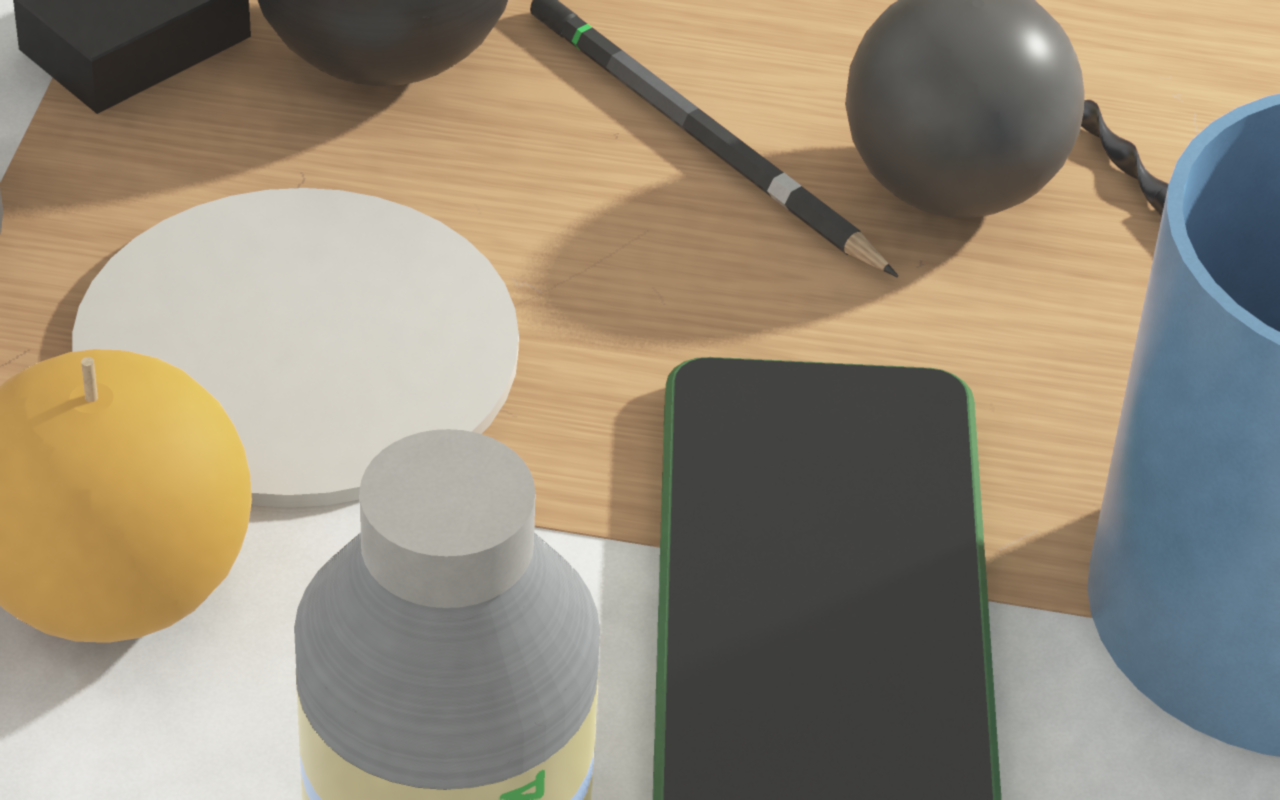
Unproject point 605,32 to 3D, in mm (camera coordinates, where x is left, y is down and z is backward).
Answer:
(9, -94, -826)

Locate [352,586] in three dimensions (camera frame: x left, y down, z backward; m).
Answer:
(0.050, 0.032, -0.559)

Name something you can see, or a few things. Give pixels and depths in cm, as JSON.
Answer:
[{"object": "ball", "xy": [964, 103], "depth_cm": 74.0}, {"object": "coaster", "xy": [314, 328], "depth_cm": 73.7}]

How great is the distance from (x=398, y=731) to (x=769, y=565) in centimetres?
14.9

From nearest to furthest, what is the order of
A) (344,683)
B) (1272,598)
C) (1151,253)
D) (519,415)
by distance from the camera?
(344,683) < (1272,598) < (519,415) < (1151,253)

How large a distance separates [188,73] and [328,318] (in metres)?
0.101

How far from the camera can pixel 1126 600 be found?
0.668 m

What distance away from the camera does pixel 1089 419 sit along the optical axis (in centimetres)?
73.3

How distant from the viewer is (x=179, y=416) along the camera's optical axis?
0.649 m

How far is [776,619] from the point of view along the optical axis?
2.213 ft

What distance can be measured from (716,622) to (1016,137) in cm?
14.7

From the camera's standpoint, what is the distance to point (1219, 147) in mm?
640

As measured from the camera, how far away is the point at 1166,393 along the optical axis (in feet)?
2.062

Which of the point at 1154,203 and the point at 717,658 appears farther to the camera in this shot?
the point at 1154,203

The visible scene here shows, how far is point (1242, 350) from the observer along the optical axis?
601 millimetres

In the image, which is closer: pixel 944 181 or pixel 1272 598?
pixel 1272 598

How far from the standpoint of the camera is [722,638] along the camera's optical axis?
2.199ft

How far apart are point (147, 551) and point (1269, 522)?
220 mm
